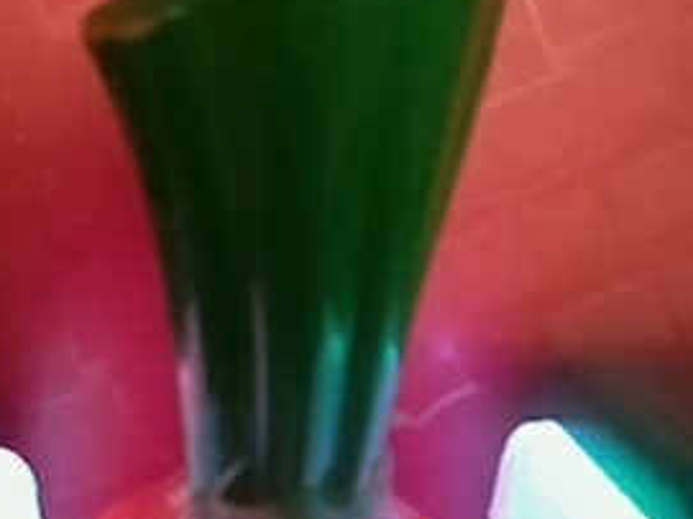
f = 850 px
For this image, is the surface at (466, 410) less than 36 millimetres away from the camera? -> no
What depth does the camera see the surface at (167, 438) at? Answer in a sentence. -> Its depth is about 72 millimetres.
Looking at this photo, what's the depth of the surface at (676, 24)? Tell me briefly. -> 72 millimetres or so.
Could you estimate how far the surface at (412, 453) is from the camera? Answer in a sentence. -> Its depth is about 75 millimetres.
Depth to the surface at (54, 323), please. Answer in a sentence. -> I'd say 69 millimetres.
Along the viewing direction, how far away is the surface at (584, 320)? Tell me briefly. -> About 75 millimetres from the camera.
